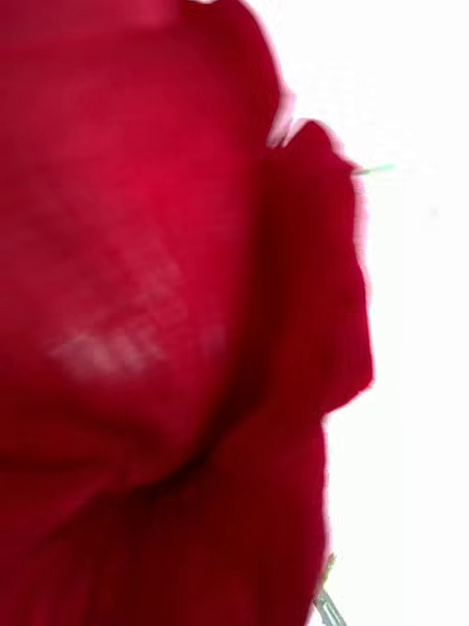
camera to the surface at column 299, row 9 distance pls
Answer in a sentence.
The distance from the camera to the surface at column 299, row 9 is 19.2 cm.

